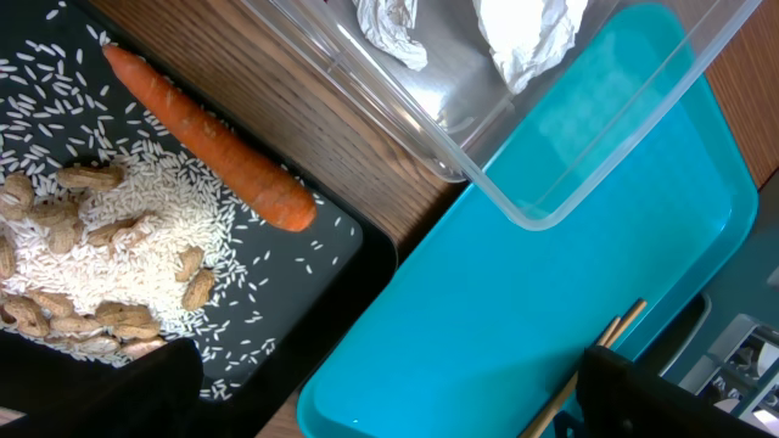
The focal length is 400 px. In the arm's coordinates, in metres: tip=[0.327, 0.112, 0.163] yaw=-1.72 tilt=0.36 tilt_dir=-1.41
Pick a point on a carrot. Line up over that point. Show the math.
Carrot: at (261, 183)
Where the gripper would land: (303, 197)
Offset right in the image ~ -0.022 m
Offset up in the image ~ 0.010 m
Image right, in the arm's axes = (cos(yaw), sin(yaw)) = (cos(-1.72), sin(-1.72)) = (-0.149, -0.989)
Image up, in the arm's axes = (-sin(yaw), cos(yaw)) = (0.989, -0.149)
Move = offset right * image right + offset up * image up = -0.022 * (-0.149, -0.989) + 0.010 * (0.989, -0.149) = (0.013, 0.020) m
Goal = tip + move = (0.327, 0.112) + (0.013, 0.020) = (0.340, 0.132) m
Distance to move = sqrt(0.013**2 + 0.020**2) = 0.024 m
Lined up before the move (within 0.02 m)? 0.024 >= 0.02, so no
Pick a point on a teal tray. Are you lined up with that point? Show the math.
Teal tray: at (447, 366)
Where the gripper would land: (303, 197)
Offset right in the image ~ 0.116 m
Offset up in the image ~ -0.171 m
Image right, in the arm's axes = (cos(yaw), sin(yaw)) = (cos(-1.72), sin(-1.72)) = (-0.149, -0.989)
Image up, in the arm's axes = (-sin(yaw), cos(yaw)) = (0.989, -0.149)
Move = offset right * image right + offset up * image up = 0.116 * (-0.149, -0.989) + (-0.171) * (0.989, -0.149) = (-0.186, -0.089) m
Goal = tip + move = (0.327, 0.112) + (-0.186, -0.089) = (0.141, 0.023) m
Distance to move = sqrt((-0.186)**2 + (-0.089)**2) = 0.206 m
Lined up (within 0.02 m)? 0.206 >= 0.02, so no
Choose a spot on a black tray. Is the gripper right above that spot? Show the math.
Black tray: at (239, 415)
Where the gripper would land: (303, 197)
Offset right in the image ~ -0.051 m
Offset up in the image ~ -0.156 m
Image right, in the arm's axes = (cos(yaw), sin(yaw)) = (cos(-1.72), sin(-1.72)) = (-0.149, -0.989)
Image up, in the arm's axes = (-sin(yaw), cos(yaw)) = (0.989, -0.149)
Move = offset right * image right + offset up * image up = -0.051 * (-0.149, -0.989) + (-0.156) * (0.989, -0.149) = (-0.147, 0.074) m
Goal = tip + move = (0.327, 0.112) + (-0.147, 0.074) = (0.180, 0.186) m
Distance to move = sqrt((-0.147)**2 + 0.074**2) = 0.165 m
Lined up (within 0.02 m)? 0.165 >= 0.02, so no
